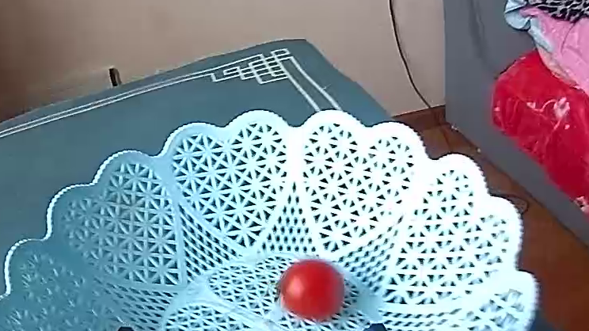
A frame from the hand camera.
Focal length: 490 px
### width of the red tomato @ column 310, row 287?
That'd be about 2.9 cm.

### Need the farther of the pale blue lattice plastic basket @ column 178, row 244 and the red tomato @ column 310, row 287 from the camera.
The pale blue lattice plastic basket sits farther back.

